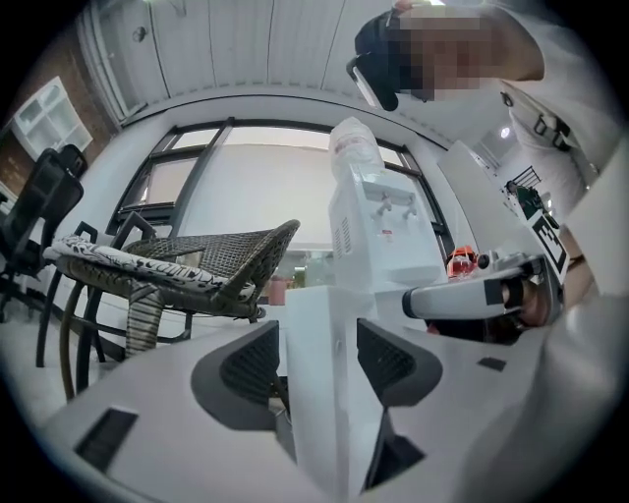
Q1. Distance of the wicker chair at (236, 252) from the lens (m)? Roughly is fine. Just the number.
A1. 0.49

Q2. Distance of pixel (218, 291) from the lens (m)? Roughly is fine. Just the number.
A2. 0.14

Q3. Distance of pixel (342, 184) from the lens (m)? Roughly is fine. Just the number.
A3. 0.54

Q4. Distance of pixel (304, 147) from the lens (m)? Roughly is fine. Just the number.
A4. 1.48

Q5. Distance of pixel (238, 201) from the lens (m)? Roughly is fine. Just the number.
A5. 1.08

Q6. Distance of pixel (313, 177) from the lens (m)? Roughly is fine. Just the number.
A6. 1.32

